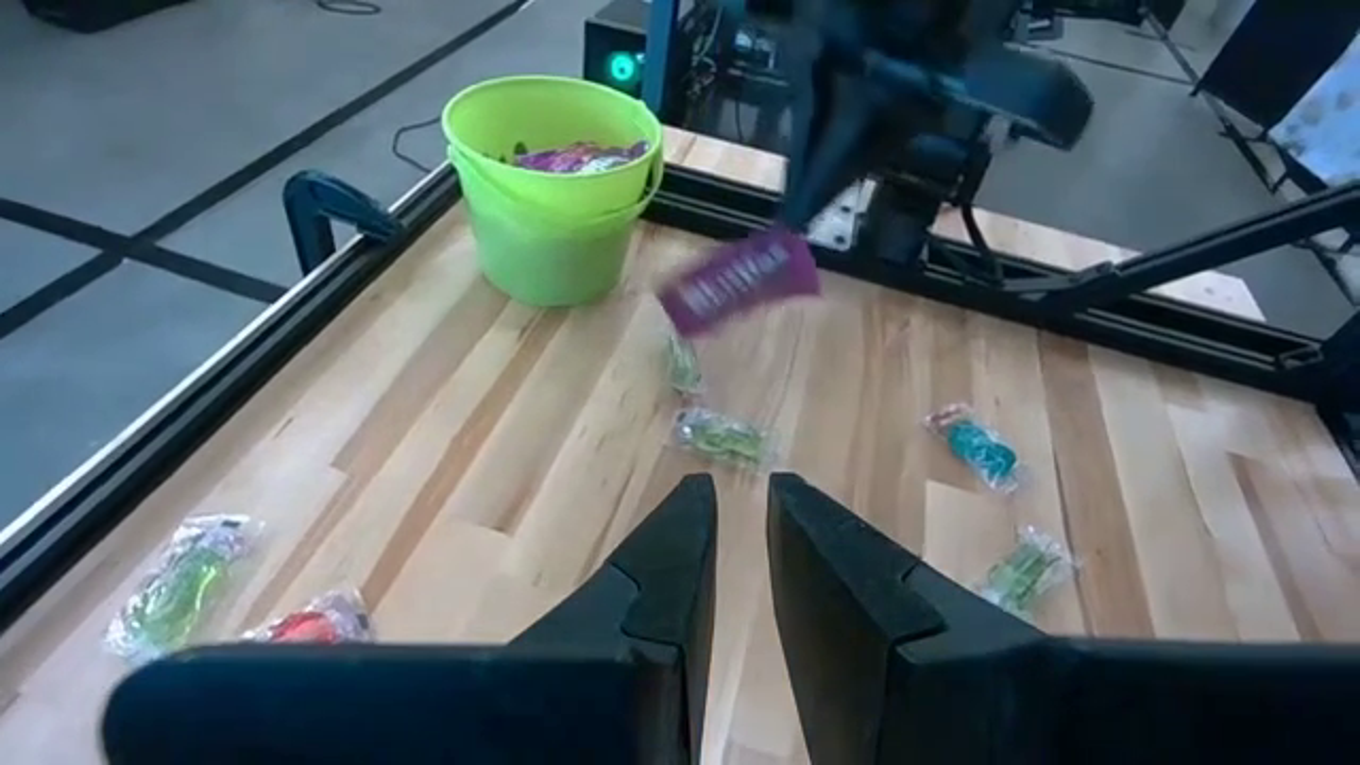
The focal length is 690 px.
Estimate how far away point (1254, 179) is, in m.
3.201
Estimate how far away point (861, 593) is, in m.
0.067
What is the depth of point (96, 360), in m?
1.507
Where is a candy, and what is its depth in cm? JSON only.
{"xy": [162, 615], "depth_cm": 31.3}
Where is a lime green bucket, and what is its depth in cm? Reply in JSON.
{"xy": [549, 219], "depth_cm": 43.9}
